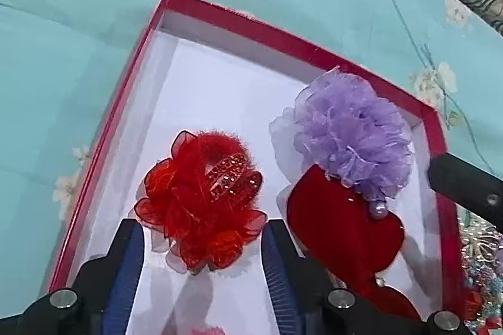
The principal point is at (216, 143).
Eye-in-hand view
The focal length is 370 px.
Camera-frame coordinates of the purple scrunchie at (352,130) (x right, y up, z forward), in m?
(0.082, 0.003, 0.188)

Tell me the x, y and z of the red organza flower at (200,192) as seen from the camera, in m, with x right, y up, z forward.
(0.000, -0.023, 0.149)

